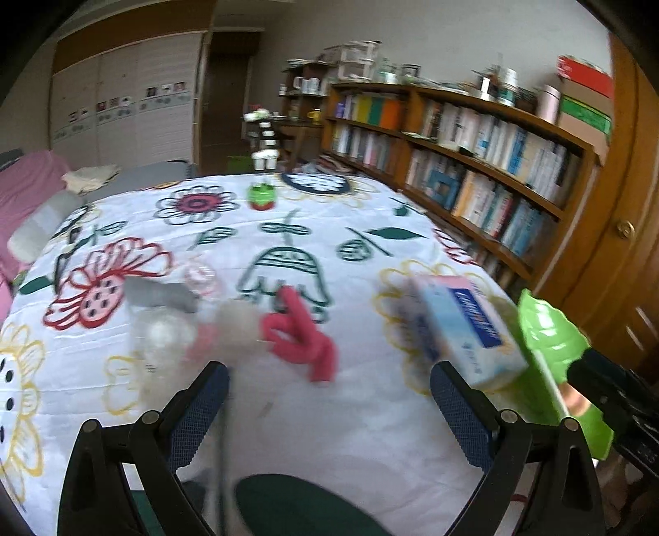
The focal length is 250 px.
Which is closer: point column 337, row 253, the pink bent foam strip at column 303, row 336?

pink bent foam strip at column 303, row 336

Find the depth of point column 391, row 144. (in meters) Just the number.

1.171

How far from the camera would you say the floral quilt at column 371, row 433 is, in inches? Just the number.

6.6

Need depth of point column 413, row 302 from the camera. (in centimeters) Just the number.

23.6

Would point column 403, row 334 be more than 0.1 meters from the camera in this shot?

yes

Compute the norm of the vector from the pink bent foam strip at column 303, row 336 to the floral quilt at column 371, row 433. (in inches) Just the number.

3.7

